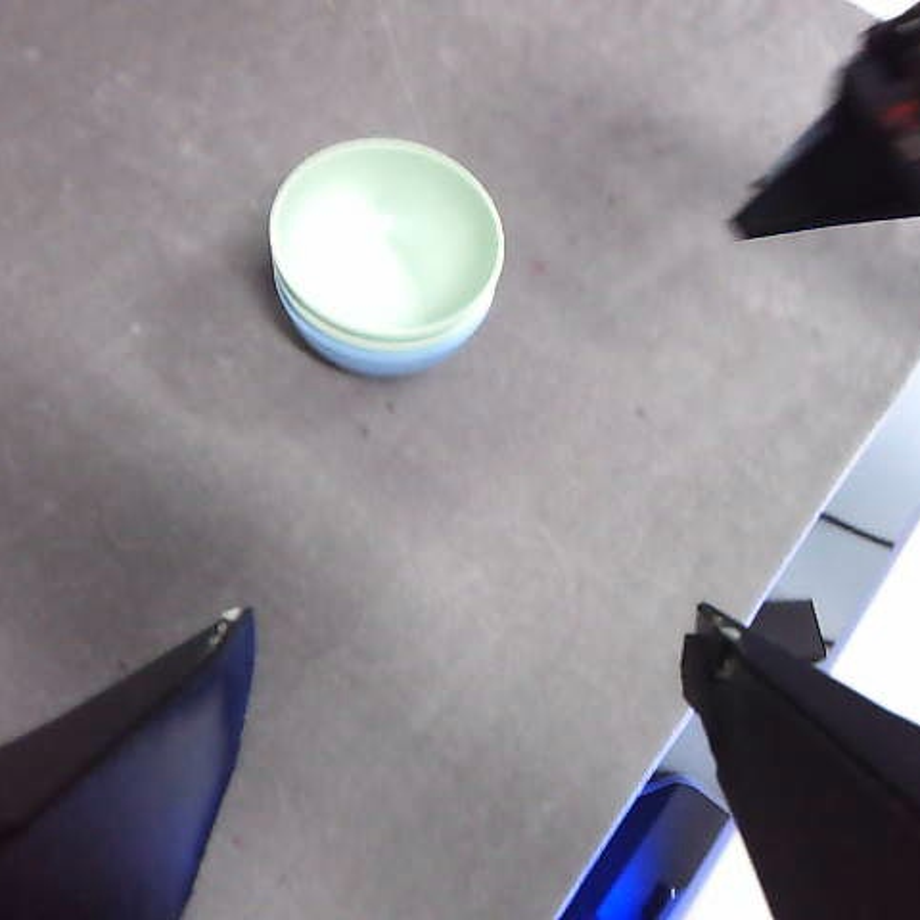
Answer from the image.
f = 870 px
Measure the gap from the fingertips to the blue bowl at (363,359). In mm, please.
417mm.
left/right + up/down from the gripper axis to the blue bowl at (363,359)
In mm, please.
Left 67mm and down 56mm.
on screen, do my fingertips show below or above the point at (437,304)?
Below.
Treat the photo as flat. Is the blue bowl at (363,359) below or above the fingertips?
Above.
